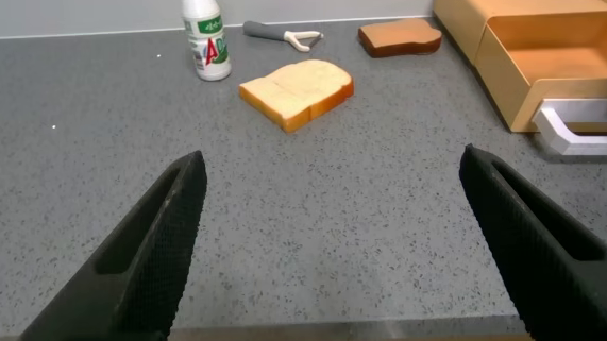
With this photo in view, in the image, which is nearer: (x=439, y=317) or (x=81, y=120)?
(x=439, y=317)

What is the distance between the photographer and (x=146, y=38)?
1.999ft

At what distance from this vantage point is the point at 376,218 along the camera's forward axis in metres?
0.317

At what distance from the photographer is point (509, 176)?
0.331ft

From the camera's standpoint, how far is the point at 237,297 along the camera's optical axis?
268 mm

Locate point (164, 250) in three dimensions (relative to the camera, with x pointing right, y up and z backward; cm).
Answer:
(-3.5, -2.0, -8.5)

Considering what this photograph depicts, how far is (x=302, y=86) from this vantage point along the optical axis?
0.442m

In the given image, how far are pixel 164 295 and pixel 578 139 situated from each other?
39.7 centimetres

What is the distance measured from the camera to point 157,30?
0.629m

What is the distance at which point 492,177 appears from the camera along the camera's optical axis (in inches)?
3.93

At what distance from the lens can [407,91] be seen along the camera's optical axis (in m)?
0.461

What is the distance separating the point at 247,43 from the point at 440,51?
0.316 metres

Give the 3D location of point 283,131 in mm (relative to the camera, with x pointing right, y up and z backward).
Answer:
(-24, 47, -412)

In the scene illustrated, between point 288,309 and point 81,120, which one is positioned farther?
point 81,120

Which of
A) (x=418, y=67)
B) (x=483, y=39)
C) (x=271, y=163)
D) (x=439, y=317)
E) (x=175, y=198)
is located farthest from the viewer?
(x=418, y=67)

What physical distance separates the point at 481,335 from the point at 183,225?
260 mm

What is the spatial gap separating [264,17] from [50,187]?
0.450 meters
